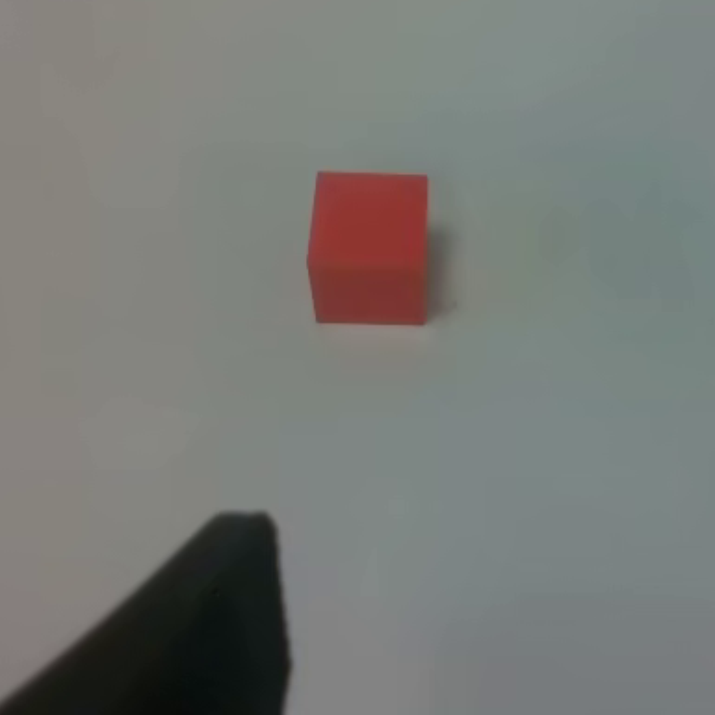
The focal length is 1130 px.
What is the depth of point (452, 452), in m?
0.383
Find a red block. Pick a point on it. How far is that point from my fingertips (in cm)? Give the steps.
Where the fingertips would meet: at (543, 552), depth ≈ 12.0 cm
Red block: at (364, 259), depth ≈ 38.4 cm
Ahead = object depth − fingertip depth = 38.4 − 12.0 = 26.4 cm
Right of the fingertips ≈ -5.5 cm
Down from the fingertips ≈ -3.4 cm
Total distance = √(ahead² + right² + down²) = √(26.4² + (-5.5)² + (-3.4)²) = 27.2 cm
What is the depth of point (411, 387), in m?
0.398
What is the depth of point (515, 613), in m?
0.351
